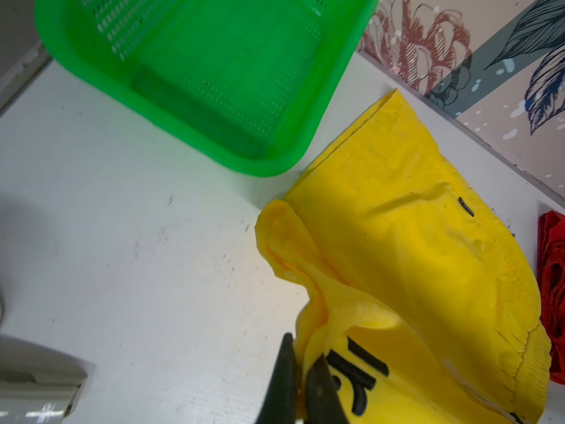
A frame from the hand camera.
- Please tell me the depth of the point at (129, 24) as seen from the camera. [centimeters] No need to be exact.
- About 29 centimeters
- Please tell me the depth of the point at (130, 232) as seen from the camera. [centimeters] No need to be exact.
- About 29 centimeters
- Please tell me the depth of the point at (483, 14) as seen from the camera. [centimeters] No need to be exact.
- About 34 centimeters
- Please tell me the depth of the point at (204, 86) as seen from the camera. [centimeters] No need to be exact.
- About 33 centimeters
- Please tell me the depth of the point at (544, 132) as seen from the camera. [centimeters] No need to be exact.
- About 45 centimeters
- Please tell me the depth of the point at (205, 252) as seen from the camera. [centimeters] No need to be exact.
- About 30 centimeters
